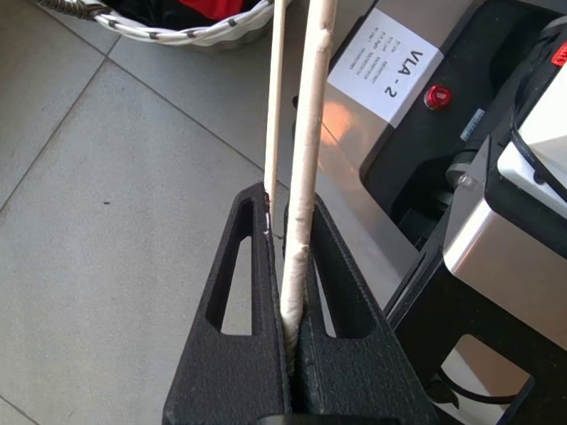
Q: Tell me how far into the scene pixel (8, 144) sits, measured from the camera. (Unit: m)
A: 0.758 metres
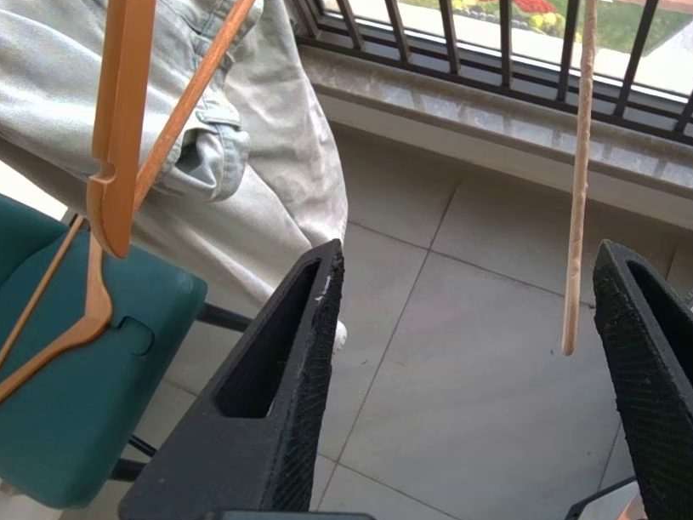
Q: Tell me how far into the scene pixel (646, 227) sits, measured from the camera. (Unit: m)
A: 1.324 metres
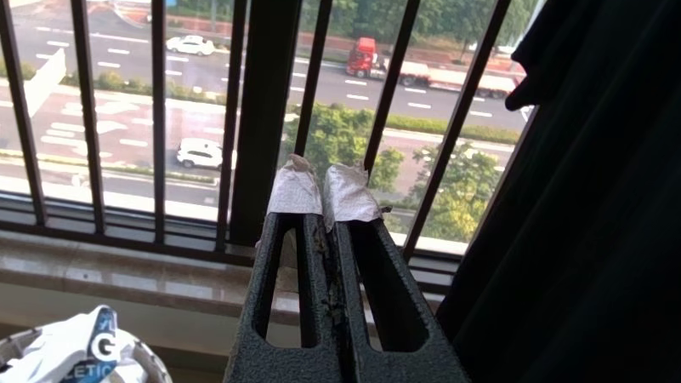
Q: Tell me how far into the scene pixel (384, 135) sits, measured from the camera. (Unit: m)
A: 1.061 metres
